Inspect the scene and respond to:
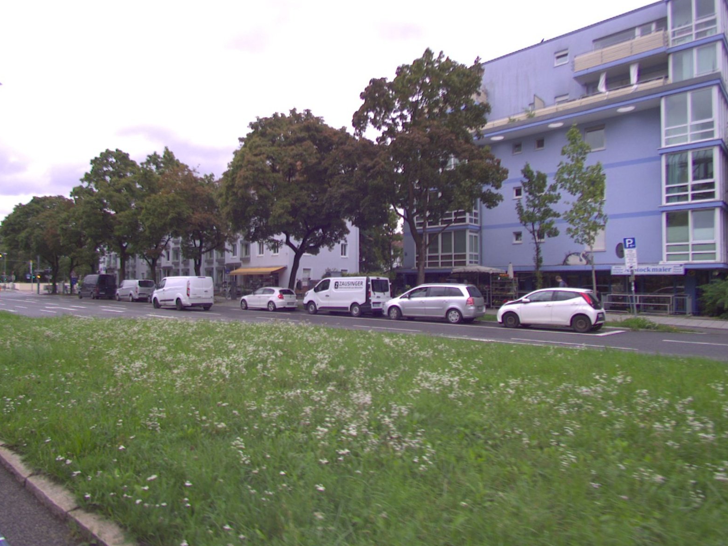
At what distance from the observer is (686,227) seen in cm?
2334

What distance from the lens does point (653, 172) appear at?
25407mm

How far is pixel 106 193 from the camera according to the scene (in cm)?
4023

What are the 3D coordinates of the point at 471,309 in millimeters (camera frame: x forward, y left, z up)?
(18727, -4181, -1401)

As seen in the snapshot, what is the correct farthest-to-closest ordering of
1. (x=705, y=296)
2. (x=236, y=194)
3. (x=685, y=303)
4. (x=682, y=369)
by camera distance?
1. (x=236, y=194)
2. (x=685, y=303)
3. (x=705, y=296)
4. (x=682, y=369)

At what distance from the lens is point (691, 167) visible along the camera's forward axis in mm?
23183

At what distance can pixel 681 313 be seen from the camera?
2248cm

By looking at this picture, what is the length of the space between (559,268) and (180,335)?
22893 millimetres

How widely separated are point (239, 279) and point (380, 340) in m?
41.2

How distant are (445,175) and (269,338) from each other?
17.9 metres

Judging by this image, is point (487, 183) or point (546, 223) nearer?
point (546, 223)

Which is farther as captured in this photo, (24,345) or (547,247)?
(547,247)

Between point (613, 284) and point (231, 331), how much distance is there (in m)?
23.1

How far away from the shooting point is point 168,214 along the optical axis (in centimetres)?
3704

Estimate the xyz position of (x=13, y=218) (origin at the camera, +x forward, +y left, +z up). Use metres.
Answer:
(59.21, 47.64, 7.18)

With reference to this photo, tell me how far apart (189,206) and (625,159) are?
94.5ft

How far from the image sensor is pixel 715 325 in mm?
18218

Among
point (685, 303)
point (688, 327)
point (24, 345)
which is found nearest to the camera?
point (24, 345)

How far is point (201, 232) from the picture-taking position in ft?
124

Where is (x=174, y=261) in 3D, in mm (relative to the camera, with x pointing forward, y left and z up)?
(58619, 24704, 1495)

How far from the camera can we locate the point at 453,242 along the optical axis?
3120 cm

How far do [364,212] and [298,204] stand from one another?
4.96 metres

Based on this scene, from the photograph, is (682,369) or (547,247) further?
(547,247)
